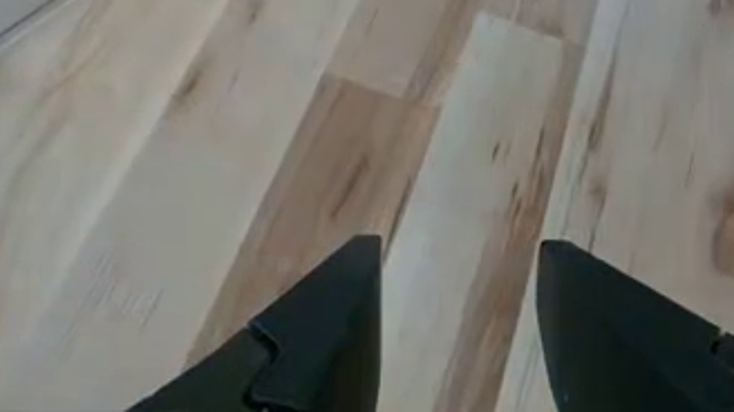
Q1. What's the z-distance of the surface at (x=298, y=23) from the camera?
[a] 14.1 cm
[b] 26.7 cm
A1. b

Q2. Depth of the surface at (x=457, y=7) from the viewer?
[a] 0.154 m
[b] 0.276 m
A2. b

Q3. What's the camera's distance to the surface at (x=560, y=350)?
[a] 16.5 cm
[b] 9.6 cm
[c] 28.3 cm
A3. b

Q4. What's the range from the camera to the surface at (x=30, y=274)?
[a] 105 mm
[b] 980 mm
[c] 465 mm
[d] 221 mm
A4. d

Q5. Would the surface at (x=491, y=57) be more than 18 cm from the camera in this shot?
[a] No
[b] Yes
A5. b

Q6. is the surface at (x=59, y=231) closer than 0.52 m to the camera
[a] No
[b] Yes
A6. b

